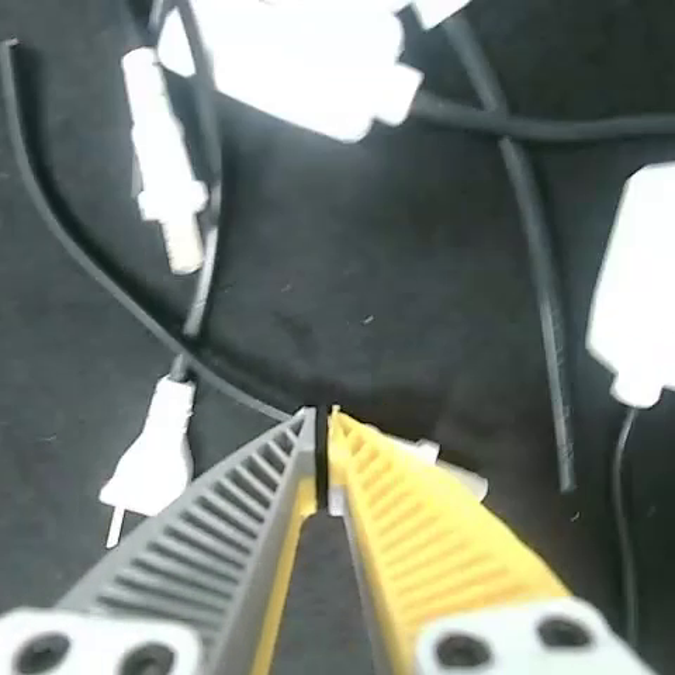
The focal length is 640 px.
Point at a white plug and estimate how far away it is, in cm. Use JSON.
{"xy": [172, 196], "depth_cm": 15.2}
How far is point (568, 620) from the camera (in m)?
0.075
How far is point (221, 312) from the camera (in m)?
0.178
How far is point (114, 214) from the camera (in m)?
0.173
